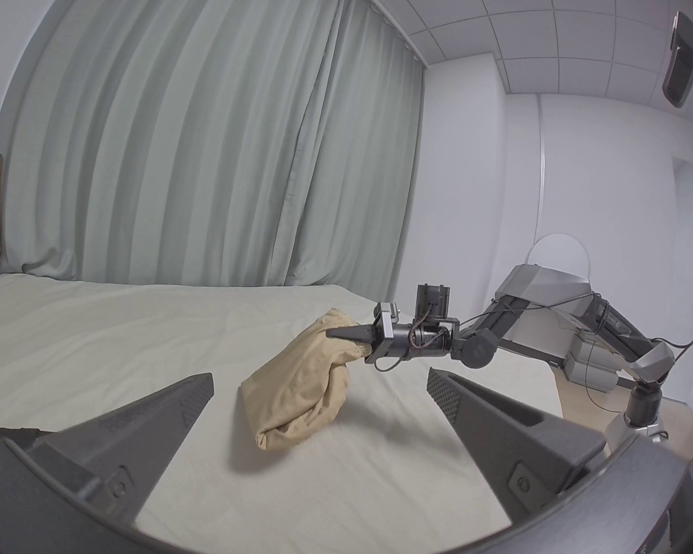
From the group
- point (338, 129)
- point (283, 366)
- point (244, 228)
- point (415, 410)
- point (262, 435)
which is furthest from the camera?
point (338, 129)

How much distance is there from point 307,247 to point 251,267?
1.284ft

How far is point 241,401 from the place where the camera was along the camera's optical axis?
402mm

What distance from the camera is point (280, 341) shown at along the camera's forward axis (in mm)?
704

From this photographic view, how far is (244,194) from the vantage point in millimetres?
1090

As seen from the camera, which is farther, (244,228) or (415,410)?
(244,228)

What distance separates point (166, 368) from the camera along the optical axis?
400mm

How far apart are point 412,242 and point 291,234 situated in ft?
4.294

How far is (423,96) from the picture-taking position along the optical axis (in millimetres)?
2027

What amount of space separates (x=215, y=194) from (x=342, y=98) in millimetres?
1084

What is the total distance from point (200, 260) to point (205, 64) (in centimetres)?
99.3

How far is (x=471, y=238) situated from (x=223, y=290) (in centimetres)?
195.0

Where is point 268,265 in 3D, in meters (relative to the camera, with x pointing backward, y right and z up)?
(-1.309, -0.459, 0.065)

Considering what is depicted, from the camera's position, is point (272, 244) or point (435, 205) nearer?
point (272, 244)

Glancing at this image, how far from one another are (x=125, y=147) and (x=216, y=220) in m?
0.554

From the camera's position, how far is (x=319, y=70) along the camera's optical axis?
3.735ft

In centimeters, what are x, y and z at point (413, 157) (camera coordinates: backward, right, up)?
(-209.5, 69.4, 117.2)

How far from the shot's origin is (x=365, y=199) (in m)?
1.721

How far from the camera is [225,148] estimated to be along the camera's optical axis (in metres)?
0.928

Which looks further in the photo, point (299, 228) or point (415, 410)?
point (299, 228)

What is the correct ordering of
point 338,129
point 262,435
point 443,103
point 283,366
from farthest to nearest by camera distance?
point 443,103 → point 338,129 → point 283,366 → point 262,435

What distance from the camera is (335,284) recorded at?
178.6 centimetres

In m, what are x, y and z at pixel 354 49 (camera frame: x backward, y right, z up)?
(-1.254, 0.119, 1.683)
